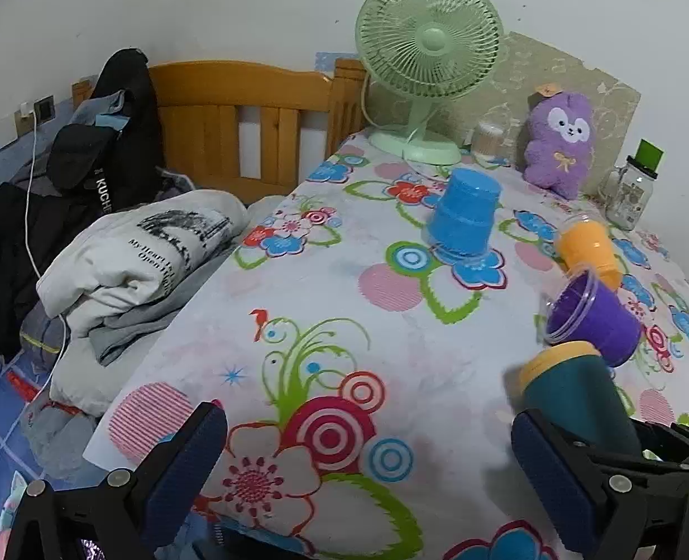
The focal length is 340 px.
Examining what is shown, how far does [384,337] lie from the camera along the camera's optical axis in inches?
9.92

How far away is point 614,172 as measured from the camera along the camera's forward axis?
1.717 ft

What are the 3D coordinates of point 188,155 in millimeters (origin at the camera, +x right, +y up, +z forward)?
(-426, 344, 825)

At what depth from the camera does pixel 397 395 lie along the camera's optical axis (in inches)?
8.47

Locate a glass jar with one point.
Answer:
[628, 190]

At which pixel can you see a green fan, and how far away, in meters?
[427, 63], 0.416 meters

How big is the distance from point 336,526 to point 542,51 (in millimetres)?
791

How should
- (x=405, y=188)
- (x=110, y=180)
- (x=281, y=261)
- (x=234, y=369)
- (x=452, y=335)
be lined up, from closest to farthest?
(x=234, y=369), (x=452, y=335), (x=281, y=261), (x=405, y=188), (x=110, y=180)

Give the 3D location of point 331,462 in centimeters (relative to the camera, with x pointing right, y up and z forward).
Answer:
(-0.8, -10.3, 17.5)

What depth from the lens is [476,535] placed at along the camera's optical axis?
5.58 inches

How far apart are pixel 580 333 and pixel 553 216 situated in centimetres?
32.5

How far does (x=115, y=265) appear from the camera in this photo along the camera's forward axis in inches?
14.78

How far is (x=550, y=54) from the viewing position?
0.485m

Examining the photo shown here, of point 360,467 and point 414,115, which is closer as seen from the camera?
point 360,467

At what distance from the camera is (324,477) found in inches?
6.60

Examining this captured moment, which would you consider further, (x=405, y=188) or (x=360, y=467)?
(x=405, y=188)

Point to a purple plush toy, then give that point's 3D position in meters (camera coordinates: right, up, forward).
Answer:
[559,140], at (0.393, 0.270, 0.511)

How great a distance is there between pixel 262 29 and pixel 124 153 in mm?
419

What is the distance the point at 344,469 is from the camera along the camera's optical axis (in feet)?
0.565

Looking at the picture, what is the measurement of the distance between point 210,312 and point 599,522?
0.264 m
